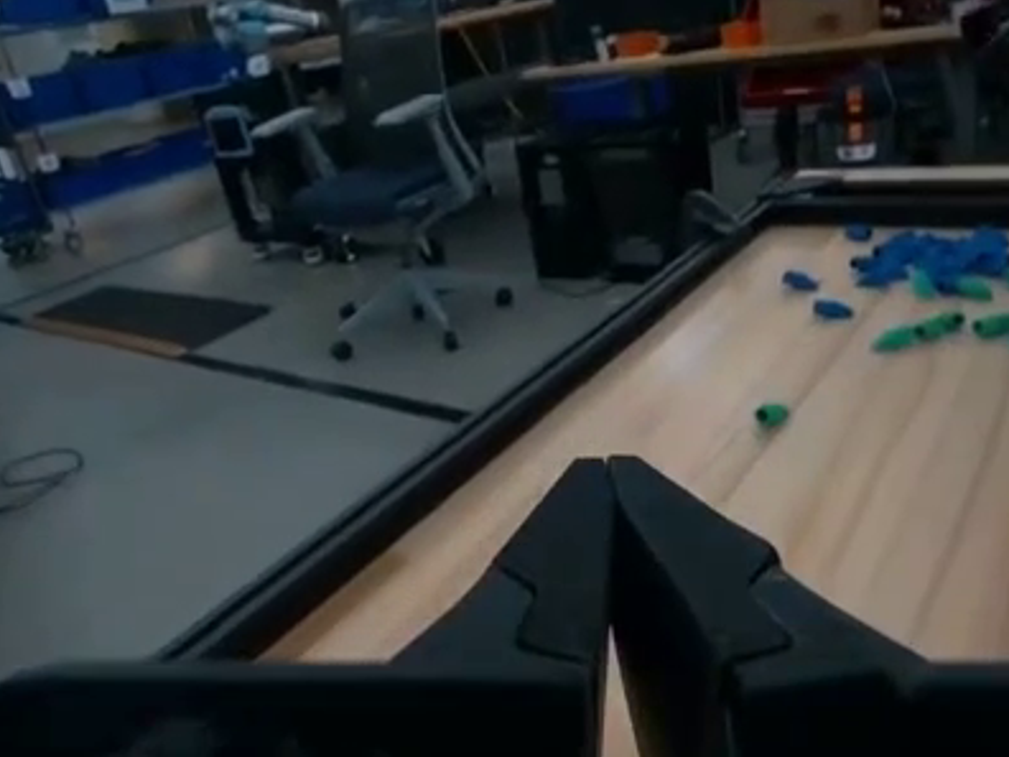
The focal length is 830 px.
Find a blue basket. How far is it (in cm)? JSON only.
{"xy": [110, 77], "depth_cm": 492.0}
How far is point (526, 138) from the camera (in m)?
3.218
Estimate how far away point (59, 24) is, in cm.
493.0
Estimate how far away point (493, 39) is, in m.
4.322
